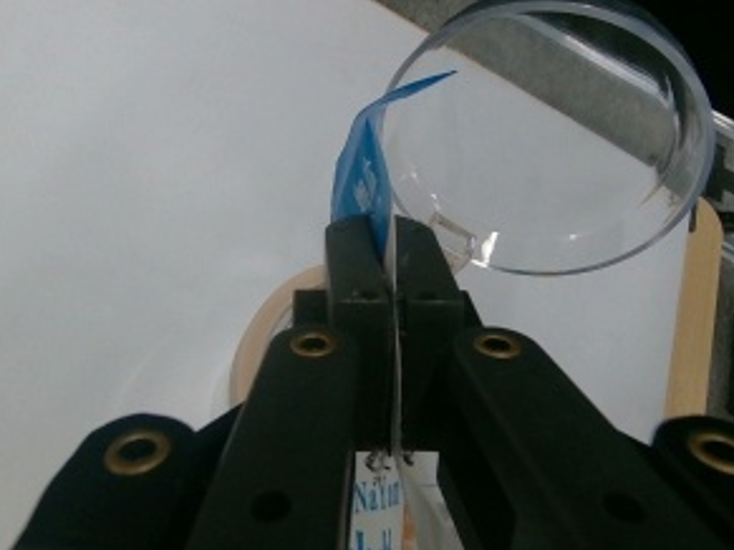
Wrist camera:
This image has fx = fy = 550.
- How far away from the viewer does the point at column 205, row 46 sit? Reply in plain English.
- Relative to the camera, the point at column 205, row 46 sits at a depth of 29.9 centimeters.
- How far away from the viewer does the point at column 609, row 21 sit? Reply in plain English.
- Relative to the camera, the point at column 609, row 21 sits at a depth of 11.1 centimeters.
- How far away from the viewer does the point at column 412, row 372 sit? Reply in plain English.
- Relative to the camera, the point at column 412, row 372 sits at a depth of 8.8 centimeters.
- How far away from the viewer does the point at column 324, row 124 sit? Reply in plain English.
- Relative to the camera, the point at column 324, row 124 sits at a depth of 30.6 centimeters.
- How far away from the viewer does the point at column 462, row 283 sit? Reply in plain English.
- Relative to the camera, the point at column 462, row 283 sits at a depth of 29.8 centimeters.
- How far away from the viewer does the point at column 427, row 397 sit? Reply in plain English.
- Relative to the camera, the point at column 427, row 397 sits at a depth of 8.8 centimeters.
